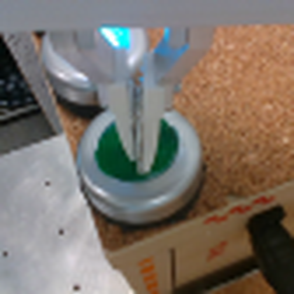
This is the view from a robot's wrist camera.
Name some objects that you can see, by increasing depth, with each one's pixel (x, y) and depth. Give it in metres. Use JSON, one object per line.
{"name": "silver round push light", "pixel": [145, 201], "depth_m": 0.182}
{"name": "silver round push light", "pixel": [68, 82], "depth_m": 0.218}
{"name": "black plastic handle", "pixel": [271, 243], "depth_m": 0.260}
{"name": "white perforated metal plate", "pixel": [50, 243], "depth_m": 0.658}

